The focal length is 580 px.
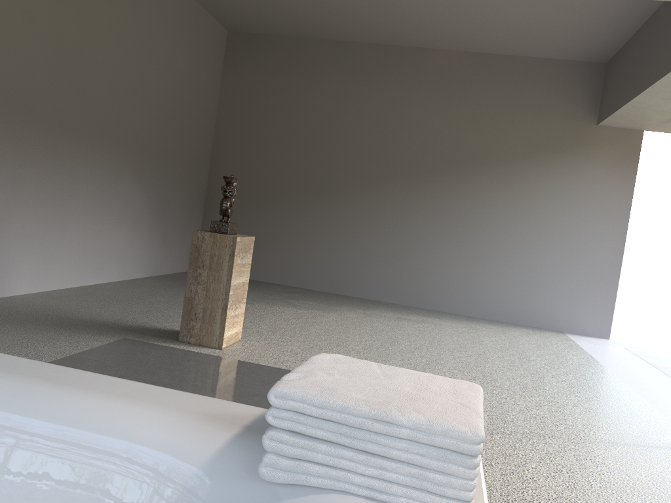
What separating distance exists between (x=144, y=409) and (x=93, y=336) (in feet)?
8.59

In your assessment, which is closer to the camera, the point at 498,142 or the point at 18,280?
the point at 18,280

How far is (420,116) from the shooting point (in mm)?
6758

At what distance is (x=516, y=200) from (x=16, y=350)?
5259mm

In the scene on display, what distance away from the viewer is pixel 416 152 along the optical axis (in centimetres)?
678

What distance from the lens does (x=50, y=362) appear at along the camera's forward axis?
9.27ft

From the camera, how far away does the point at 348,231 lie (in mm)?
6941

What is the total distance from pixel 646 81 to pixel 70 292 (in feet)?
16.5

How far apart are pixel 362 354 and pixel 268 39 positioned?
15.2 ft

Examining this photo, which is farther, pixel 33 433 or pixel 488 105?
pixel 488 105

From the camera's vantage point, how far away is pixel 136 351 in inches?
128

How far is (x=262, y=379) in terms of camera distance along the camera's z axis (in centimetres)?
305

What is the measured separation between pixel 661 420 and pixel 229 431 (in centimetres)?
324

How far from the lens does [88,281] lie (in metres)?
5.12

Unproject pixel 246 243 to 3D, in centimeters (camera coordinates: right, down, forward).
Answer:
(-57, -1, 368)

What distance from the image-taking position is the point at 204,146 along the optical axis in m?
7.03

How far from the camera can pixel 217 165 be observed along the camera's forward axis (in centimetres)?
724

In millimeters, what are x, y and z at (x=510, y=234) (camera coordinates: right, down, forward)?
(1989, -131, 6592)

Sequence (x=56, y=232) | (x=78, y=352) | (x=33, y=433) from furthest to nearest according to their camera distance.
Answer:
1. (x=56, y=232)
2. (x=78, y=352)
3. (x=33, y=433)

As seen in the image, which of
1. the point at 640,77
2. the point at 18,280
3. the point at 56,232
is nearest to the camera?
the point at 18,280

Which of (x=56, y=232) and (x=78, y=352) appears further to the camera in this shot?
(x=56, y=232)

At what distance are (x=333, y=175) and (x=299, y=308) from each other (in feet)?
6.74

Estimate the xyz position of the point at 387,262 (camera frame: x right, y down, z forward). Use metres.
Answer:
(0.62, 0.20, 6.86)
